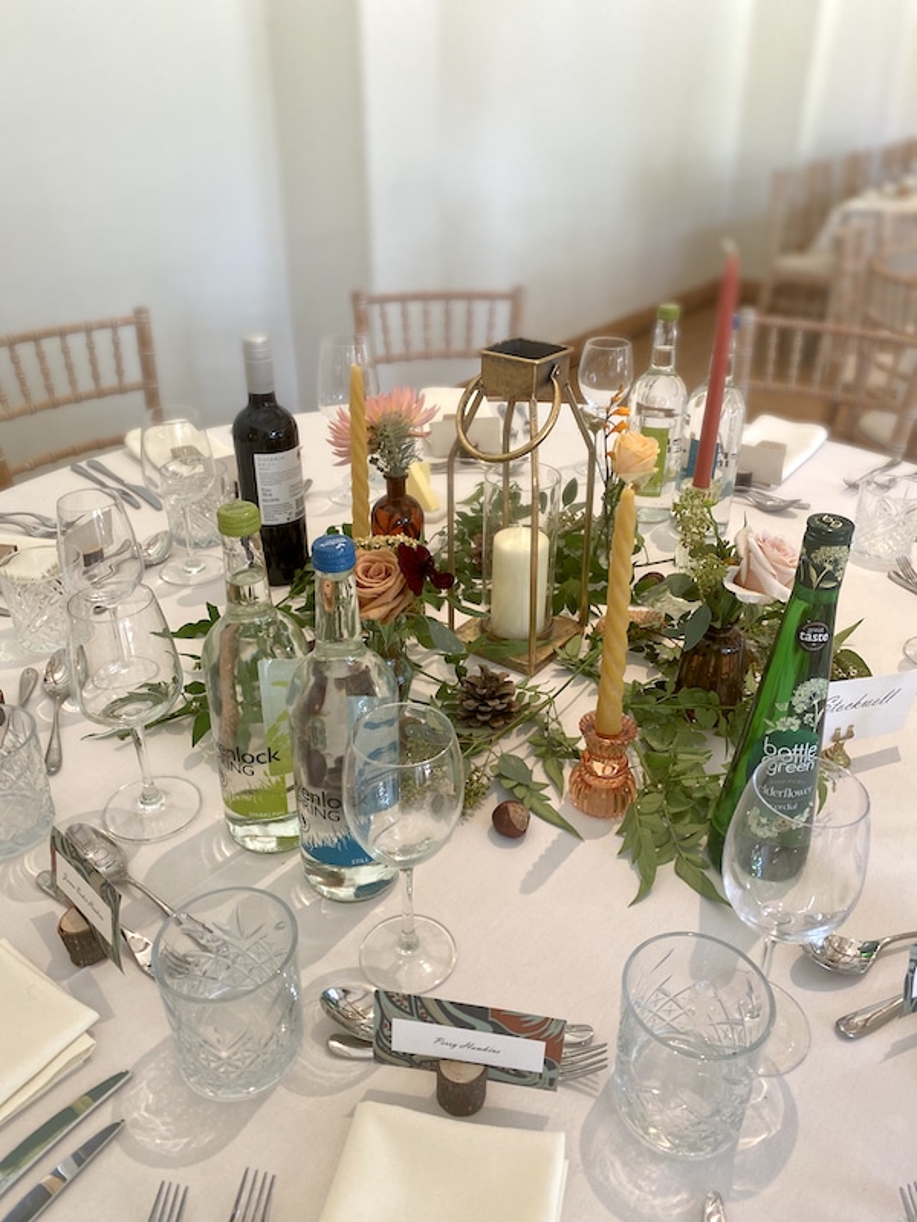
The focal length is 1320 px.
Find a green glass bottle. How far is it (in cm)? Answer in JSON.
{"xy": [793, 675], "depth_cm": 95.7}
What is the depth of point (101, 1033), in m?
0.871
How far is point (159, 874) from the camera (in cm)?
98.5
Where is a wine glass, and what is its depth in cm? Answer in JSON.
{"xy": [797, 869], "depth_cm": 86.9}
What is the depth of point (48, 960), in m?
0.917
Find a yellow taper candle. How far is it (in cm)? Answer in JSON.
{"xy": [618, 616], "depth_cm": 94.9}
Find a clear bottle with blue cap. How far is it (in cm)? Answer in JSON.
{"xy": [330, 724], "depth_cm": 92.3}
